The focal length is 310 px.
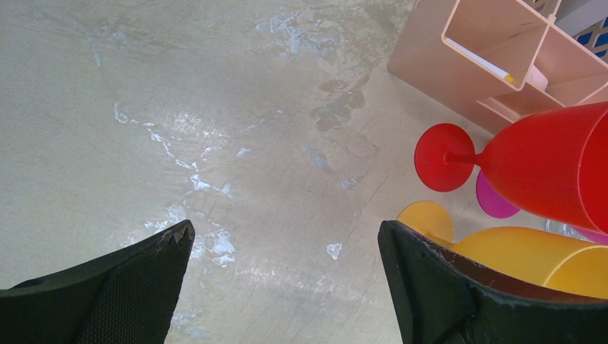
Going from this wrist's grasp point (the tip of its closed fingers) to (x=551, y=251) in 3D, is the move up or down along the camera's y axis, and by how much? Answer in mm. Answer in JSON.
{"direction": "down", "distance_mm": 19}

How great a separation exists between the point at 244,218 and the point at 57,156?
0.533ft

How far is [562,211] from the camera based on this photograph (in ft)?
0.595

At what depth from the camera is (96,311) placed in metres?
0.079

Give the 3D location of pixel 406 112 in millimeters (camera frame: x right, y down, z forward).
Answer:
(103, -65, 321)

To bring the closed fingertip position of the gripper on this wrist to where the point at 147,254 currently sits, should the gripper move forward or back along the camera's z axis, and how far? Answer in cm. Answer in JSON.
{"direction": "back", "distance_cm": 4.5}

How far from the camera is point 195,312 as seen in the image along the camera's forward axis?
287 millimetres

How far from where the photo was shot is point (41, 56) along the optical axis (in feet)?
0.806

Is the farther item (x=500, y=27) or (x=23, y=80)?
(x=500, y=27)

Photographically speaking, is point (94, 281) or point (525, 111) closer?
point (94, 281)

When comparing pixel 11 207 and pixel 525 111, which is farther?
pixel 525 111

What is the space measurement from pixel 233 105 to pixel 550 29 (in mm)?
276

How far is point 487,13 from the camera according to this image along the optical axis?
262 millimetres

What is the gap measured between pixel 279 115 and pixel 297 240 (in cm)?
12.2

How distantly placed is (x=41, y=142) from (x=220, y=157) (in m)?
0.143

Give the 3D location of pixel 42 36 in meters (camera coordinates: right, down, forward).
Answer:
(-0.214, -0.111, 0.245)

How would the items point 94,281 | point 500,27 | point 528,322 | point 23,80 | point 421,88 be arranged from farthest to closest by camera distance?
point 421,88
point 500,27
point 23,80
point 94,281
point 528,322

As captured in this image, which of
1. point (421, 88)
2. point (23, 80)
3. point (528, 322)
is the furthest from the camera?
point (421, 88)

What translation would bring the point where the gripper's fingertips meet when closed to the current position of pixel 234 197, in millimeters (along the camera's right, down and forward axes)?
(-62, -4, 139)

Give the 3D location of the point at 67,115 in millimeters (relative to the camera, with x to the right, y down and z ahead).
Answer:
(-200, -50, 252)

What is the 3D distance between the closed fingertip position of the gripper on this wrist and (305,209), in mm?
156

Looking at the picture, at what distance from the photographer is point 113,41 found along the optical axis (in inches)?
10.09

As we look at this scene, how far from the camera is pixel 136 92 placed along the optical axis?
0.263 meters

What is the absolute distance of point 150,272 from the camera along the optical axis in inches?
4.20

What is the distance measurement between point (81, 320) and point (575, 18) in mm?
422

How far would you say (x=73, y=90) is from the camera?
252mm

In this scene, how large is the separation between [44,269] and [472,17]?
430 mm
